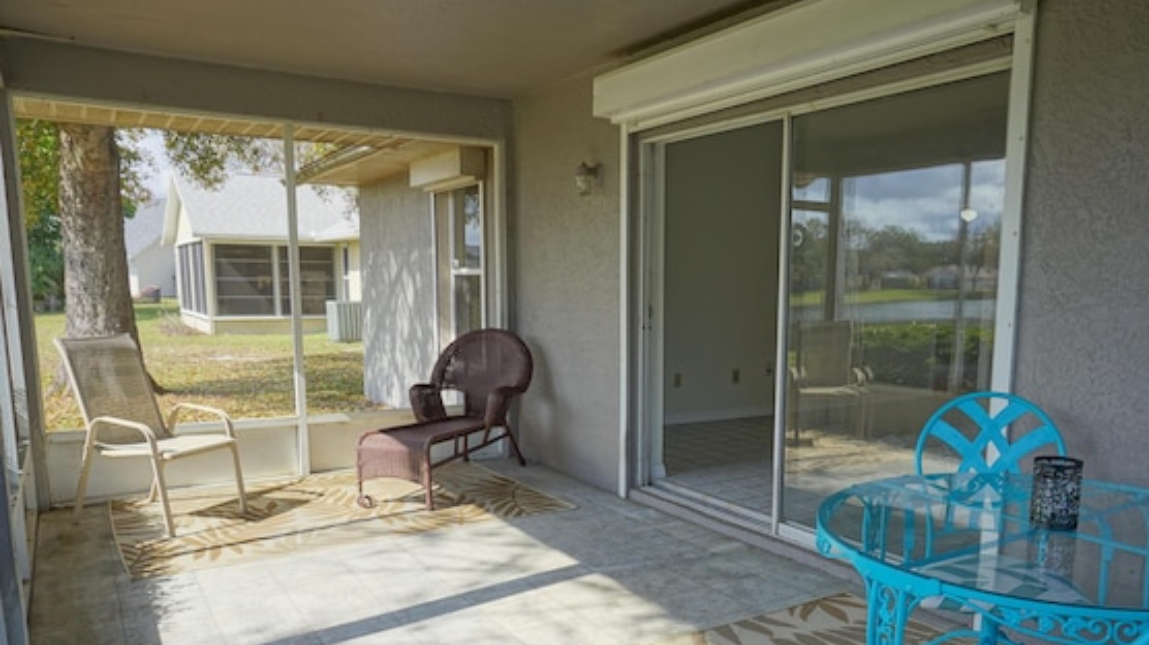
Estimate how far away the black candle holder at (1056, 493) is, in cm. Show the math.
Endpoints: (1056, 455), (1056, 531)
Actual size ≈ 18.7 cm
Size in pixels = 531 − 455 = 76 px
Focal length ≈ 860 px
Depth = focal length × actual size / size in pixels = 860 × 18.7 / 76 = 211.6 cm
